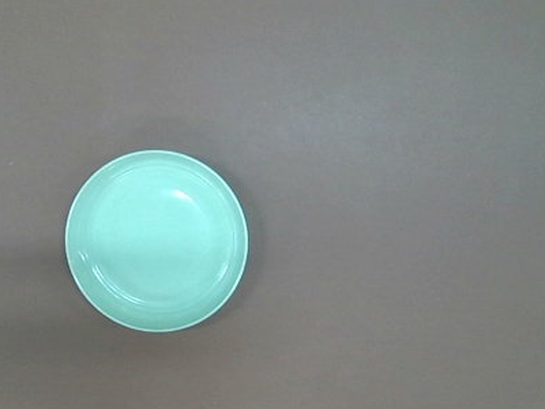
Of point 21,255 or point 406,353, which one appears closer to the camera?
point 21,255

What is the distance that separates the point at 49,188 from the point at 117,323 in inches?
6.74

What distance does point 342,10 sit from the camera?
1.934ft

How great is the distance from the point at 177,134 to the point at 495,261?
0.381 meters

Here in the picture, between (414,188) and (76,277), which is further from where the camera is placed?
(414,188)

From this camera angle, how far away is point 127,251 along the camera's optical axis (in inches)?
22.68

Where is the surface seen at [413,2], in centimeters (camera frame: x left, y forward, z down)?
(-14.6, 59.5, -21.2)

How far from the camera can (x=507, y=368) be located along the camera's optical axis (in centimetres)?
62.2

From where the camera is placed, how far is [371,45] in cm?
59.4

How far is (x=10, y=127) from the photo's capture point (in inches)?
22.21

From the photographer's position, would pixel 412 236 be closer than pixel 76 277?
No

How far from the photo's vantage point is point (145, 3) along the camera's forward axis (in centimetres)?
57.2

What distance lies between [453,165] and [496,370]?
0.792 ft

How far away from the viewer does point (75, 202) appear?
549mm

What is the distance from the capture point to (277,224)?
1.948 ft

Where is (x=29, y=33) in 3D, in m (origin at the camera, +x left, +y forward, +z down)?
(0.263, 0.562, -0.186)

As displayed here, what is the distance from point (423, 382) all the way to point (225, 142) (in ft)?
1.170

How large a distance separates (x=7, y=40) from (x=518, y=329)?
0.655m

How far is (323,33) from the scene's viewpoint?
589 millimetres

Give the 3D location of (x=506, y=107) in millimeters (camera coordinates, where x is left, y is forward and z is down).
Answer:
(-250, 609, -103)

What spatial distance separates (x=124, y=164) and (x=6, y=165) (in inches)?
5.44
